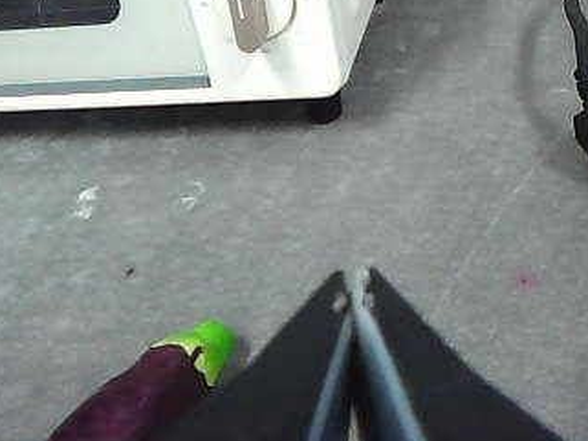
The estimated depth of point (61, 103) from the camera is 16 inches.
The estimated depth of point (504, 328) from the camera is 11 inches.
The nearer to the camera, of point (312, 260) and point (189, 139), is point (312, 260).
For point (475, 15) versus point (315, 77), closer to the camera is point (315, 77).
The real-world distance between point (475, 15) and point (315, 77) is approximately 6 inches.
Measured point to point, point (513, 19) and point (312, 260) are 9 inches apart.
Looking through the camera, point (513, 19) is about 18 inches away.
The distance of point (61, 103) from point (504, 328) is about 10 inches.
